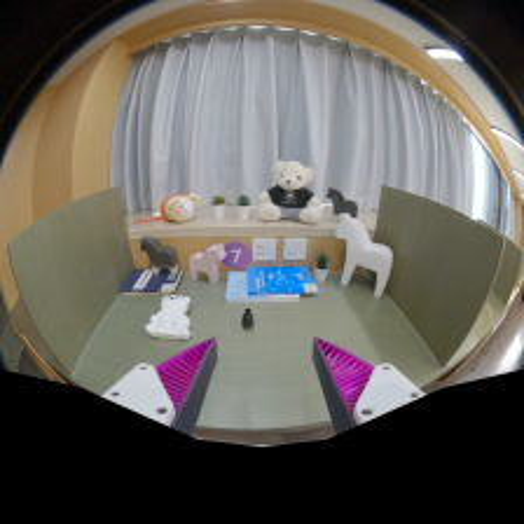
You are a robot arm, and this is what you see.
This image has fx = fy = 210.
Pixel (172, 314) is 4.3 cm above the table.
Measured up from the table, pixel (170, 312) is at 4.5 cm.
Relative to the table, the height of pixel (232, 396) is 0.0 cm.
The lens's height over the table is 41.5 cm.
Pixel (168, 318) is 4.1 cm above the table.
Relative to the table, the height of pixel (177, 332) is 3.0 cm.
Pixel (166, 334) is 2.4 cm above the table.
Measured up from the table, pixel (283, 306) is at 0.0 cm.
